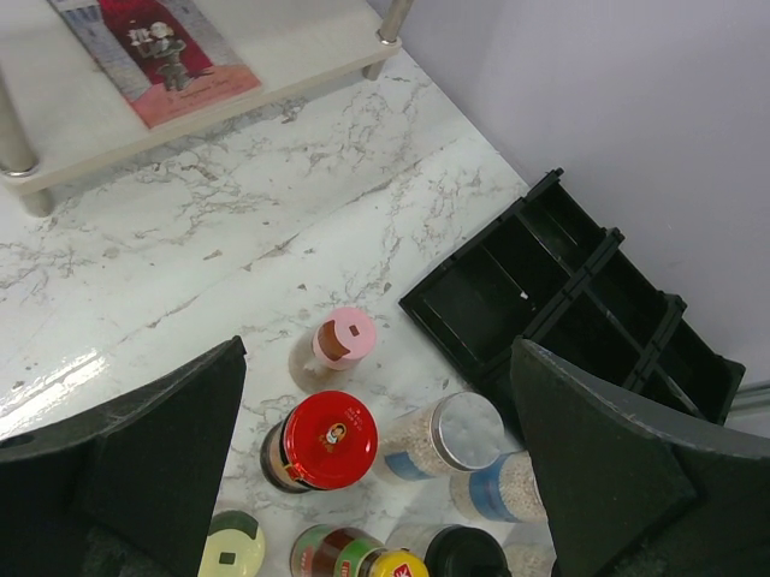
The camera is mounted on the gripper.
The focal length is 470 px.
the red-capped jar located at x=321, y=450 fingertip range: 7.6 in.
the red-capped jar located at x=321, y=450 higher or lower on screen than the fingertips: Lower.
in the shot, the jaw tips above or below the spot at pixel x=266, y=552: Above.
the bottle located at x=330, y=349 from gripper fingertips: 9.5 in.
